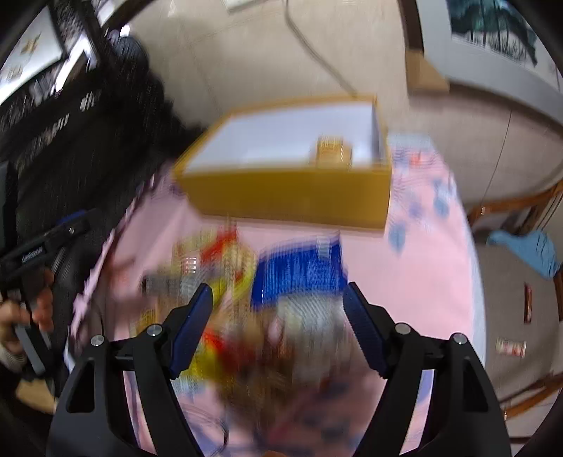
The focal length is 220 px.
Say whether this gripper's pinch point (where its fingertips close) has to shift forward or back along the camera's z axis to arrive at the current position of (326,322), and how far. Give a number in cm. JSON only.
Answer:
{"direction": "forward", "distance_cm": 6.2}

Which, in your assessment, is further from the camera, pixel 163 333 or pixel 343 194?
pixel 343 194

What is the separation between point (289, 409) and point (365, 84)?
0.573 m

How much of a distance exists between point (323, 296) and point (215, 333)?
0.119m

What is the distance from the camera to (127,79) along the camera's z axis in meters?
0.350

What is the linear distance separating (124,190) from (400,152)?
2.134 ft

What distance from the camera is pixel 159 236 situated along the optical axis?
0.398 m

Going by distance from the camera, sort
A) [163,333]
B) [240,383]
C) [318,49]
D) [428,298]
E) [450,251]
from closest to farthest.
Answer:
[163,333] < [240,383] < [428,298] < [450,251] < [318,49]

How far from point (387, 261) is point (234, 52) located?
0.517m

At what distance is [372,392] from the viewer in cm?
16.6

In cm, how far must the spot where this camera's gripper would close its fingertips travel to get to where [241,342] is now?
10.3

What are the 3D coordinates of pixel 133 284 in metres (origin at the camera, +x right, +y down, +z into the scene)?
(-0.281, 0.104, 0.338)

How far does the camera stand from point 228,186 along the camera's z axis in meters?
0.299

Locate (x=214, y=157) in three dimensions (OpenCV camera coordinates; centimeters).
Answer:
(-13.5, -15.0, 41.3)

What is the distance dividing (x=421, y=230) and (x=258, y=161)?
363 mm

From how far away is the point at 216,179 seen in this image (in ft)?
0.960

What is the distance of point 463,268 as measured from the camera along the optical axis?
0.210 metres

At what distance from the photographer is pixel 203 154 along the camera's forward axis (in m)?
0.385

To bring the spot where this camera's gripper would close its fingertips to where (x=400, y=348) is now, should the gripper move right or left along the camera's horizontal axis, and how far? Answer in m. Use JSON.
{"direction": "right", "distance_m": 0.042}

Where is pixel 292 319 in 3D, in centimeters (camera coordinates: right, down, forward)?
(1.3, 9.0, 20.4)

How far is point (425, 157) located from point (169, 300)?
1.727 ft

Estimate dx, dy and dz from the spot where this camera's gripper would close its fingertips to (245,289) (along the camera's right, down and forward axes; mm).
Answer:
(-44, 38, 134)

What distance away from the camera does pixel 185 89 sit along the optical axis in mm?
458

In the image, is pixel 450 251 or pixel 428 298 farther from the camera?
pixel 450 251

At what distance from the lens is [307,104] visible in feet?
1.220

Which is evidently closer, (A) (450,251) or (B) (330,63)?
(A) (450,251)

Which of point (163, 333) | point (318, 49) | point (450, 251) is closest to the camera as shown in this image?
point (163, 333)
